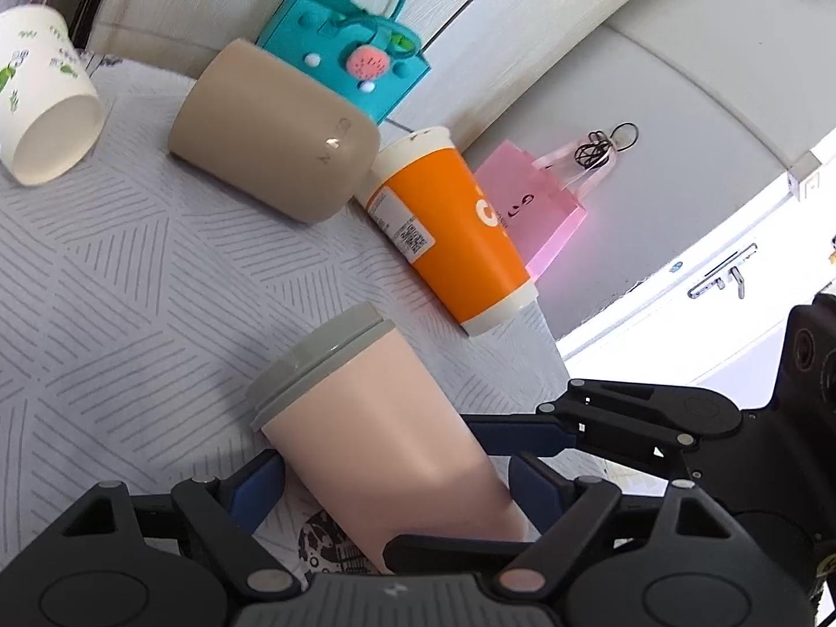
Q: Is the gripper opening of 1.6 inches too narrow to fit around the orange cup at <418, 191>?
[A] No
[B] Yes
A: B
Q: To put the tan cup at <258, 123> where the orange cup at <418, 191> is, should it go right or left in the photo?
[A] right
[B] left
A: A
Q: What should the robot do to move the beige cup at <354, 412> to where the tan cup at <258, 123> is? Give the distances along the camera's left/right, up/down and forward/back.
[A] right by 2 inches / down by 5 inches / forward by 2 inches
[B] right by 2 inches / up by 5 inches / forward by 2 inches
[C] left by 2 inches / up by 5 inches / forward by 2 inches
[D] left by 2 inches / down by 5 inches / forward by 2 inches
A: C
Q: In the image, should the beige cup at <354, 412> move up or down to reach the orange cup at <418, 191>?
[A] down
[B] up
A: B
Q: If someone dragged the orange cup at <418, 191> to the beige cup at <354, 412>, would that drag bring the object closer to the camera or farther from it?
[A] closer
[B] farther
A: A
